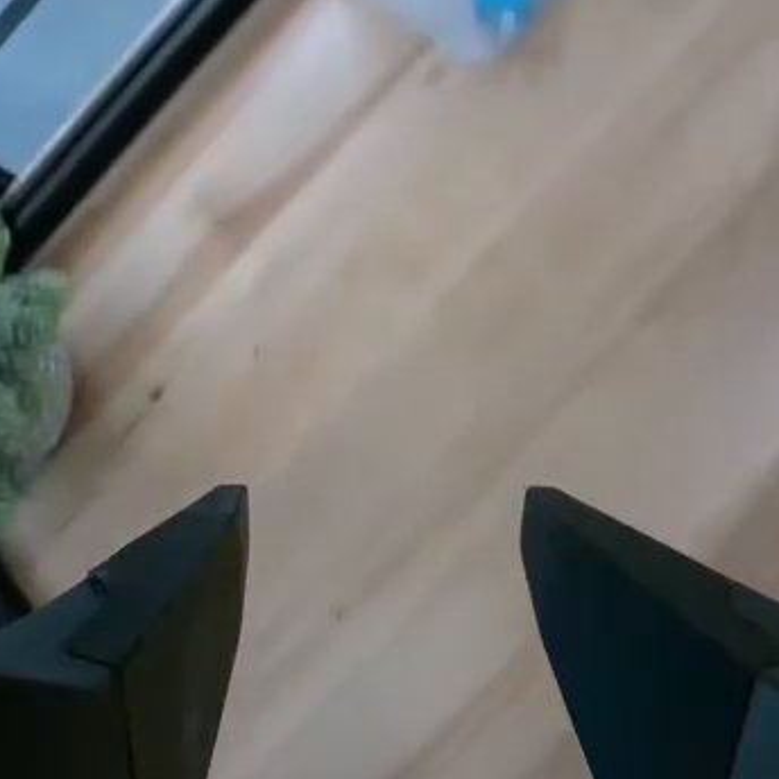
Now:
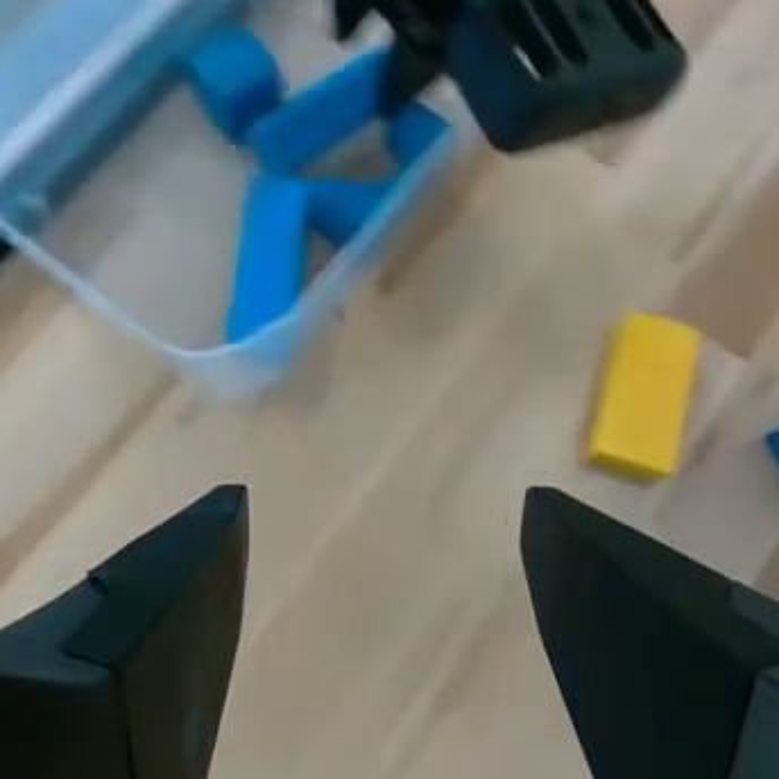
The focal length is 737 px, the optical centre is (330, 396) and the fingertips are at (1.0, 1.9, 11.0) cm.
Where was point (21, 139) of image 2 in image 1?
out of view
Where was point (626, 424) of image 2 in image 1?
out of view
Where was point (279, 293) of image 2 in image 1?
out of view
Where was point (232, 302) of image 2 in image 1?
out of view
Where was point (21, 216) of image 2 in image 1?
out of view
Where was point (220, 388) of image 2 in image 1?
[465, 49]
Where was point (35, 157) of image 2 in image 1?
out of view
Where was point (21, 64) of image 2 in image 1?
out of view
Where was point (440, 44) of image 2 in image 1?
out of view
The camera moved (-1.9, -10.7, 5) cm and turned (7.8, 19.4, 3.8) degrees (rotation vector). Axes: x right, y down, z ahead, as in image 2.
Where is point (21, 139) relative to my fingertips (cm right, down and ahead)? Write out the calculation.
In image 1: out of view, so can't triangulate
Depth ≈ 27.7 cm
Right of the camera ≈ -11.7 cm
Down from the camera ≈ -9.8 cm
Offset = (right, down, depth) - fingertips = (-11.7, -9.8, 27.7) - (1.0, 1.9, 11.0) = (-12.7, -11.7, 16.7) cm
Would closing now pinch that exact spot? no
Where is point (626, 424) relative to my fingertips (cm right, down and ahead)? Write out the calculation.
In image 1: out of view, so can't triangulate
Depth ≈ 27.7 cm
Right of the camera = (x - centre x) * depth / focal length = (626 - 330) * 27.7 / 737 = 11.1 cm
Down from the camera = (y - centre y) * depth / focal length = (424 - 396) * 27.7 / 737 = 1.1 cm
Offset = (right, down, depth) - fingertips = (11.1, 1.1, 27.7) - (1.0, 1.9, 11.0) = (10.1, -0.8, 16.7) cm
Would closing now pinch that exact spot? no
